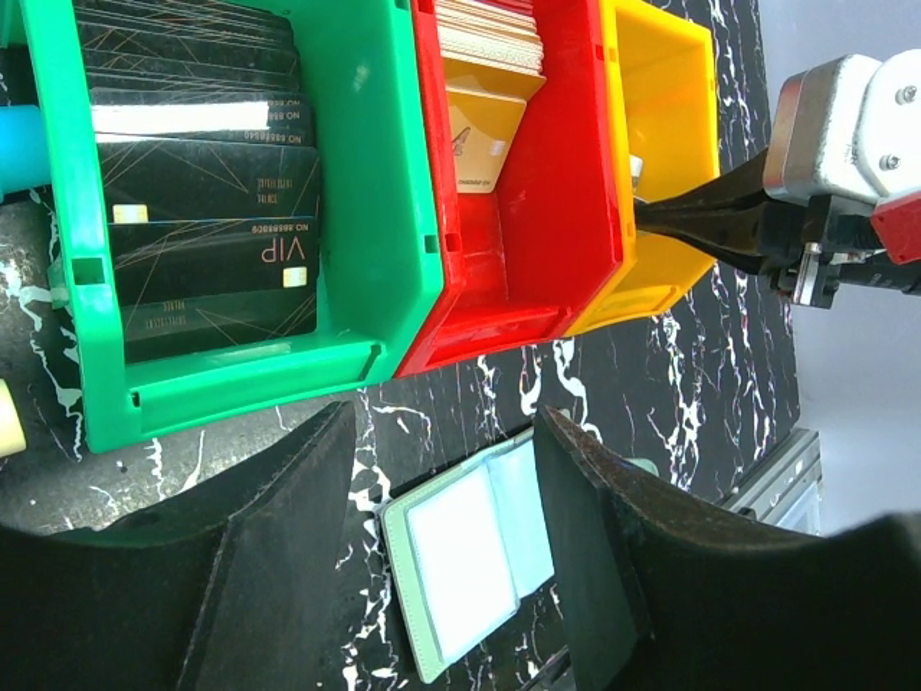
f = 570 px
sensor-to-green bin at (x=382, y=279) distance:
23.1 centimetres
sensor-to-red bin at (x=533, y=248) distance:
32.7 centimetres
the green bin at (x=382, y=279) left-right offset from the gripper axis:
2.6 centimetres to the left
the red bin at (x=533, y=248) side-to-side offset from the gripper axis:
5.0 centimetres to the right
